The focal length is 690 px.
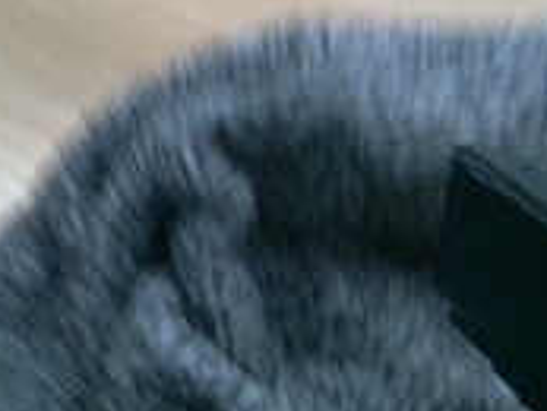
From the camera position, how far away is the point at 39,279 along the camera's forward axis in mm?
122

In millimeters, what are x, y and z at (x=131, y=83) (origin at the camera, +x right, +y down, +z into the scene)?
(-45, -38, 211)

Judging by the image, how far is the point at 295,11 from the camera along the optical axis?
0.24 meters

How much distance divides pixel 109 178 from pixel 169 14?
13.4 centimetres

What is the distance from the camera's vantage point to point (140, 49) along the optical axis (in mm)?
220

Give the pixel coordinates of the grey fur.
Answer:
(362, 289)

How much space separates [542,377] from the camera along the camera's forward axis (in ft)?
0.28

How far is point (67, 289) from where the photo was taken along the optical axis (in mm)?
120

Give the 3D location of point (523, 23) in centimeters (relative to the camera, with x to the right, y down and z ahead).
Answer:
(8.1, -6.0, 23.9)

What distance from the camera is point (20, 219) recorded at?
12.6cm

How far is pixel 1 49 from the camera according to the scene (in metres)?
0.22

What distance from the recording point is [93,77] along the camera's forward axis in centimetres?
21.1
